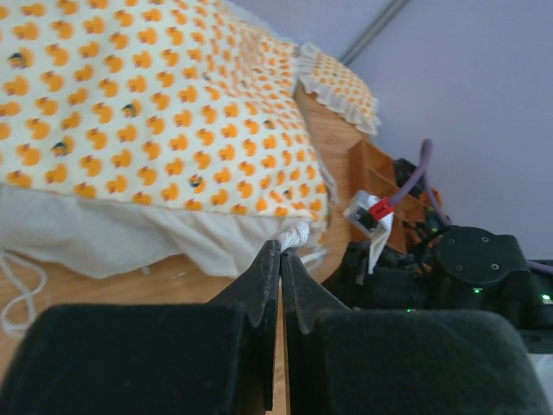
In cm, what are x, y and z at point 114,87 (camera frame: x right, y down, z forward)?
(-13.6, -10.0, 27.2)

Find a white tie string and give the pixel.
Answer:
(294, 233)

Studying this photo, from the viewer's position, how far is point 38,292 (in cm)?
30.5

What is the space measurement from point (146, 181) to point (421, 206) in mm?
614

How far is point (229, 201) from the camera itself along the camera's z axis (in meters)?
0.305

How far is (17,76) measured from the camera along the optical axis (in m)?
0.255

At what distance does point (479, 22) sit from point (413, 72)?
165 millimetres

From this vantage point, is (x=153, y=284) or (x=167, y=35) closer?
(x=167, y=35)

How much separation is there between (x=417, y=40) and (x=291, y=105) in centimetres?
59.2

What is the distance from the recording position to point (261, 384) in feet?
0.205

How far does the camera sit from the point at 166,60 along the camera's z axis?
0.966 ft

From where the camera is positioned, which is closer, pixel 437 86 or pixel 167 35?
pixel 167 35

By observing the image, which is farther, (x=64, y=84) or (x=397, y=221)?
(x=397, y=221)

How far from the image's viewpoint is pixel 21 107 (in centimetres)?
25.2

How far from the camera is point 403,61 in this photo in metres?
0.862

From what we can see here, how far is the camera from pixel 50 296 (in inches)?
12.19

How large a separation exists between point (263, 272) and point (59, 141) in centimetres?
23.3

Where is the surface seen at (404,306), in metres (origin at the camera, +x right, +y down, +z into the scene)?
(0.124, 0.097, 0.339)
